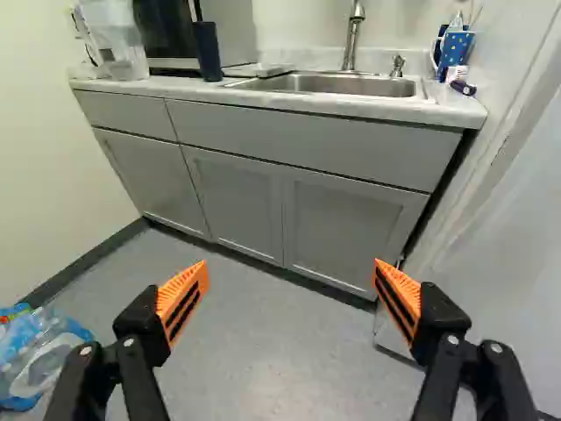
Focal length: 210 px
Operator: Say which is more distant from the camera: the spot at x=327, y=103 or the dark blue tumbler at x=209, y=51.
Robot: dark blue tumbler at x=209, y=51
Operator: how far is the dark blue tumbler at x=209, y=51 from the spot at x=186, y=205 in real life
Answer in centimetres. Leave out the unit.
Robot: 66.0
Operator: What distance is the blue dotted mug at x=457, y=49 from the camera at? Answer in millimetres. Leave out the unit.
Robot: 682
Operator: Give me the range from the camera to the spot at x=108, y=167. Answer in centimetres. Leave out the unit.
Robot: 116.3
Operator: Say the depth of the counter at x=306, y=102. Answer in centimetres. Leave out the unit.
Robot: 55.8
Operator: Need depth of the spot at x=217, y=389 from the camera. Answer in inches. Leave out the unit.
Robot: 28.7
